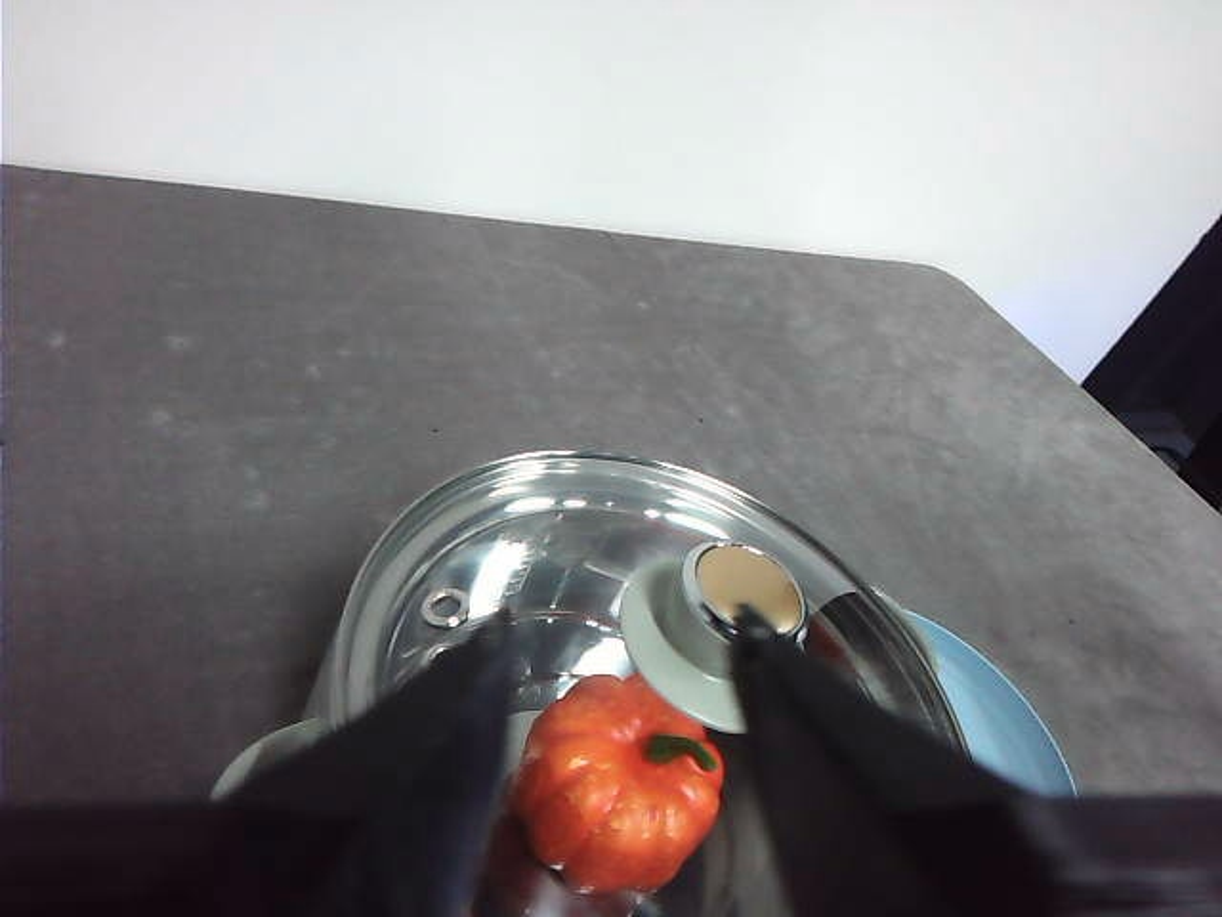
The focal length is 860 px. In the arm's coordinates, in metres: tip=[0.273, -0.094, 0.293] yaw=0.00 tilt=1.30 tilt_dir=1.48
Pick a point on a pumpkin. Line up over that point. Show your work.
Pumpkin: at (617, 780)
Where the gripper would land: below the image
Gap right in the image ≈ 0.055 m
Gap up in the image ≈ 0.089 m
Image right, in the arm's axes = (cos(yaw), sin(yaw)) = (cos(0.00), sin(0.00)) = (1.000, 0.000)
Image up, in the arm's axes = (-sin(yaw), cos(yaw)) = (0.000, 1.000)
Move = gap right × image right + gap up × image up = 0.055 × (1.000, 0.000) + 0.089 × (0.000, 1.000) = (0.055, 0.089) m
Goal = tip + move = (0.273, -0.094) + (0.055, 0.089) = (0.328, -0.005) m
Distance to move = √(0.055² + 0.089²) = 0.105 m
Lined up to begin with (within 0.02 m)? 0.105 ≥ 0.02, so no
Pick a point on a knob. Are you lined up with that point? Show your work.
Knob: at (718, 608)
Where the gripper would land: below the image
Gap right in the image ≈ 0.060 m
Gap up in the image ≈ 0.099 m
Image right, in the arm's axes = (cos(yaw), sin(yaw)) = (cos(0.00), sin(0.00)) = (1.000, 0.000)
Image up, in the arm's axes = (-sin(yaw), cos(yaw)) = (0.000, 1.000)
Move = gap right × image right + gap up × image up = 0.060 × (1.000, 0.000) + 0.099 × (0.000, 1.000) = (0.060, 0.099) m
Goal = tip + move = (0.273, -0.094) + (0.060, 0.099) = (0.333, 0.005) m
Distance to move = √(0.060² + 0.099²) = 0.116 m
Lined up (within 0.02 m)? 0.116 ≥ 0.02, so no
